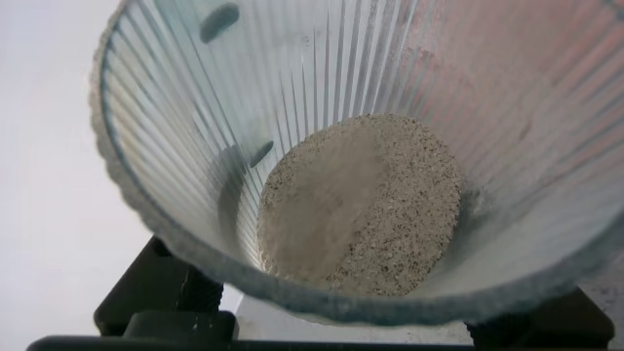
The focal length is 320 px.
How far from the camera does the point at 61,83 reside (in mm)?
319

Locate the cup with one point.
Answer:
(195,146)

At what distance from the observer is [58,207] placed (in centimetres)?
32.1

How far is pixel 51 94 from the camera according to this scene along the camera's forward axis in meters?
0.321

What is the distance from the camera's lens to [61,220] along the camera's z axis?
0.320m
